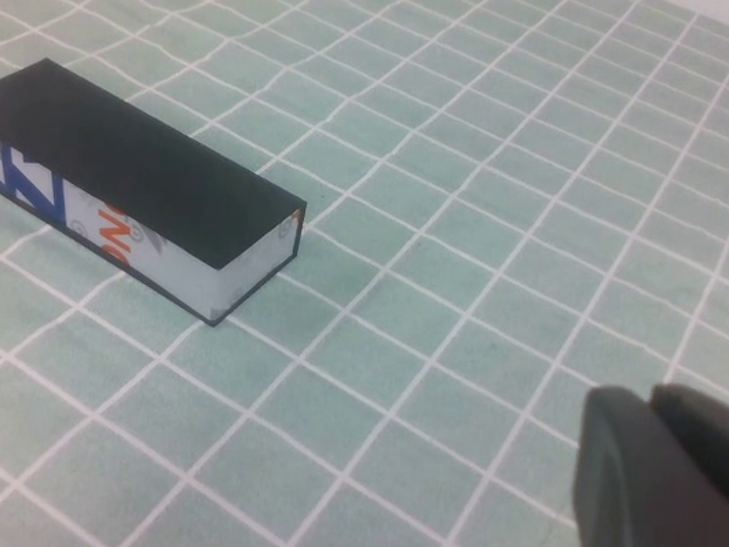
Work out whether pixel (79, 120) or pixel (271, 406) is the more distant one.
pixel (79, 120)
camera to pixel (83, 134) distance pls
about 402 mm
How much distance separates the camera from pixel (274, 188)?
about 399 mm
Let me know the depth of pixel (348, 456).
about 338 mm
How far is pixel (131, 432) from me, looking through this camera?
about 326 mm
Estimate depth: pixel (47, 293).
about 369 mm
